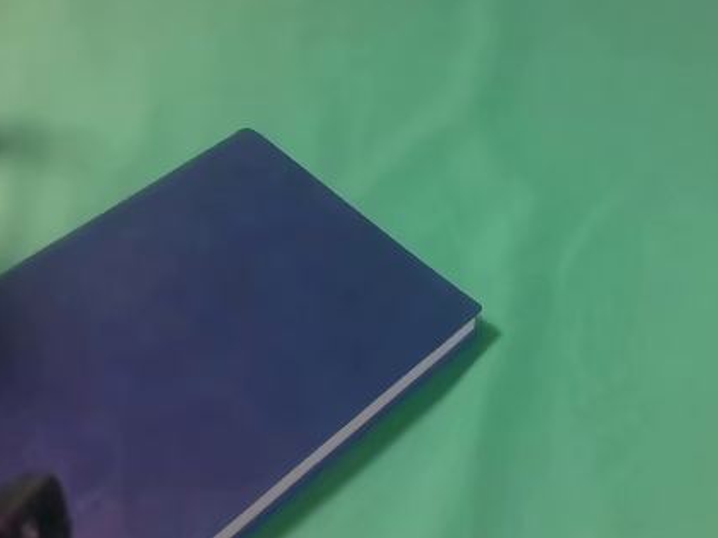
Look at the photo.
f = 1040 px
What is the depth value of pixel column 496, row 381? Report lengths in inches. 16.5 in
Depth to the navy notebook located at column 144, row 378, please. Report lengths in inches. 16.2 in
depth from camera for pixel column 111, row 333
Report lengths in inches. 16.7 in
